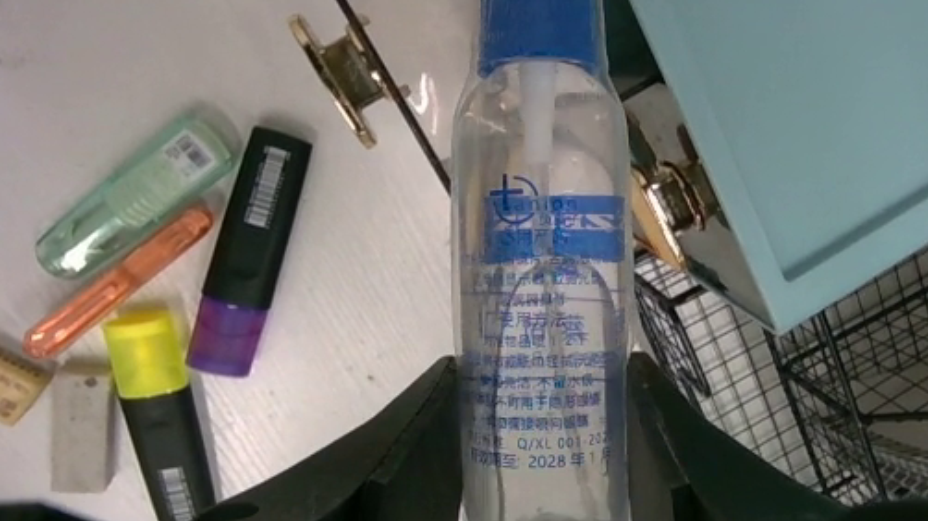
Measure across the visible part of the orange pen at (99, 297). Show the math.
Actual span ~ 8.5 cm
Opposite edges: (29, 354), (208, 211)
Apparent span = sqrt((208 - 29)**2 + (354 - 211)**2) = 229 px
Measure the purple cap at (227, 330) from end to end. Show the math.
Actual span ~ 3.0 cm
Opposite edges: (217, 374), (234, 306)
Apparent span = sqrt((234 - 217)**2 + (374 - 306)**2) = 70 px
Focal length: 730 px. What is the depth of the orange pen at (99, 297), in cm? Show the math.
Distance from the camera = focal length * actual span / apparent span = 730 * 8.5 / 229 = 27.1 cm
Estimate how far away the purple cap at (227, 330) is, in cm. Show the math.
Distance from the camera = focal length * actual span / apparent span = 730 * 3.0 / 70 = 31.3 cm
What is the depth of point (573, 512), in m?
0.12
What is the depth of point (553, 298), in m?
0.12
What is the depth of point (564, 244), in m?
0.12
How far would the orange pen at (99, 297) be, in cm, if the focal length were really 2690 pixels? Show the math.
Distance from the camera = focal length * actual span / apparent span = 2690 * 8.5 / 229 = 99.8 cm
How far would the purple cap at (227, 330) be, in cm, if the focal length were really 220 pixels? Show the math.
Distance from the camera = focal length * actual span / apparent span = 220 * 3.0 / 70 = 9.4 cm
